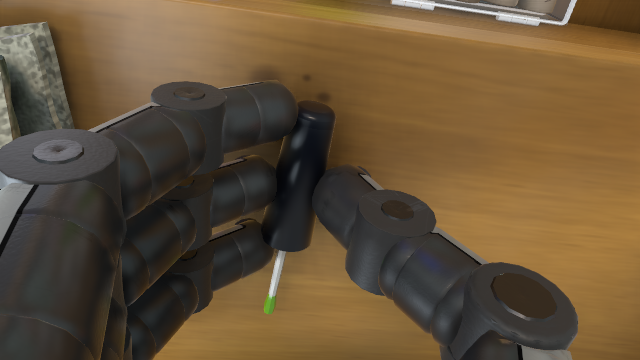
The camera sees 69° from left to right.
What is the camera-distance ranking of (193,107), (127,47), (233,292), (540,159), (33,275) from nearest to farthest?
(33,275) → (193,107) → (127,47) → (540,159) → (233,292)

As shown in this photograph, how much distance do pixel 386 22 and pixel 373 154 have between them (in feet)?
0.130

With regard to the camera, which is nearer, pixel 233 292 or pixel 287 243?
pixel 287 243

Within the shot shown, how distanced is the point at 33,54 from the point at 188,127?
59 millimetres

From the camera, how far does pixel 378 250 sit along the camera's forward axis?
109 millimetres

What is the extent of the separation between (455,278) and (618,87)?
0.086 m

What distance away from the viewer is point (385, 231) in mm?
106

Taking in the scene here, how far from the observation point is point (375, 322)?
0.188 m

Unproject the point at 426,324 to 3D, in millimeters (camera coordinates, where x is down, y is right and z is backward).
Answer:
(31, 23, -100)

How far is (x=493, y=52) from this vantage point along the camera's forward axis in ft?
0.427

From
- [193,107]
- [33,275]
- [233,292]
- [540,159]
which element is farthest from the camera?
[233,292]

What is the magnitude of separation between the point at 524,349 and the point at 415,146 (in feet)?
0.253

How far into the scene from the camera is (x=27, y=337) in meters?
0.046

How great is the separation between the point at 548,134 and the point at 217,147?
102mm

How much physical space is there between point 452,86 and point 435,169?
0.092 ft

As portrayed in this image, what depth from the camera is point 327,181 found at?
126mm

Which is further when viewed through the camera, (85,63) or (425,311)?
(85,63)

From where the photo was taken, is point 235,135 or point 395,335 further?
point 395,335

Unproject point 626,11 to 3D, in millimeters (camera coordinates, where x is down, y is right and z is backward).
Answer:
(-88, 160, -242)

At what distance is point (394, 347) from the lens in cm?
19.7

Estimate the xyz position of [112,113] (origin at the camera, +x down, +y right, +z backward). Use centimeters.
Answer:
(-2.0, -6.1, -13.7)

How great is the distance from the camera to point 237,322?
0.611 ft

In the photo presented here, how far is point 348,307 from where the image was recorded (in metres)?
0.183
